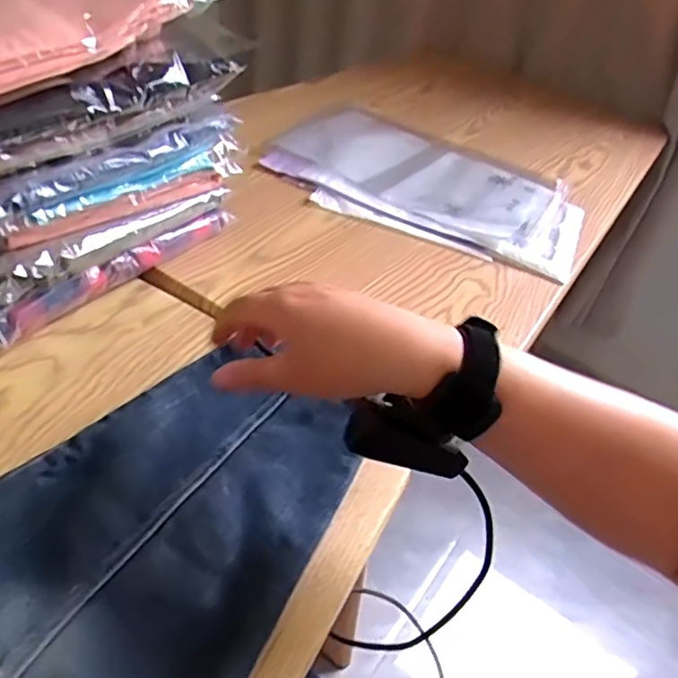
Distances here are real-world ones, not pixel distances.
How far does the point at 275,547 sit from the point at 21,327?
262mm

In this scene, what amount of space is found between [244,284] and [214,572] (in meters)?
0.290

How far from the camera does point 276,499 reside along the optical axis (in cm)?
39.2

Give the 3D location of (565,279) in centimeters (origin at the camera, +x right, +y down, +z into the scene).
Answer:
(26.9, -7.1, 69.0)

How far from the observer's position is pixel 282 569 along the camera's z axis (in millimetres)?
352

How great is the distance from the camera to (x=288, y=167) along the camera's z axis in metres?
0.762

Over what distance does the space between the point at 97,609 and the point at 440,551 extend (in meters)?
0.958

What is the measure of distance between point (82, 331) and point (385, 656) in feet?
2.802

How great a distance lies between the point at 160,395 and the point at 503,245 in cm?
45.3

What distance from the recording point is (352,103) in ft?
3.480

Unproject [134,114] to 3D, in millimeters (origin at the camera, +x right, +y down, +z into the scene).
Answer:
(-163, -179, 464)

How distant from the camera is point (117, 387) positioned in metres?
0.450

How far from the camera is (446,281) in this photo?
0.640m

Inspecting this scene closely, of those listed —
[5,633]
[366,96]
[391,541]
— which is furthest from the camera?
[391,541]

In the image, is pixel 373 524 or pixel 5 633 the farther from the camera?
pixel 373 524

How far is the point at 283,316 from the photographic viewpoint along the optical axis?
1.048 ft

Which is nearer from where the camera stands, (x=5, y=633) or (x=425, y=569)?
(x=5, y=633)

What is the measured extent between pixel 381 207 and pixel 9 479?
510 mm

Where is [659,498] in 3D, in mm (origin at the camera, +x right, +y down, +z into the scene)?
(178, 88, 322)

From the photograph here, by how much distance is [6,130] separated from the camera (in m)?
0.384

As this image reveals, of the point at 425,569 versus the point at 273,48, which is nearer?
the point at 425,569

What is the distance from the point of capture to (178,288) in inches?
21.50

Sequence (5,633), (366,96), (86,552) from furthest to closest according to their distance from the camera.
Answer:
1. (366,96)
2. (86,552)
3. (5,633)
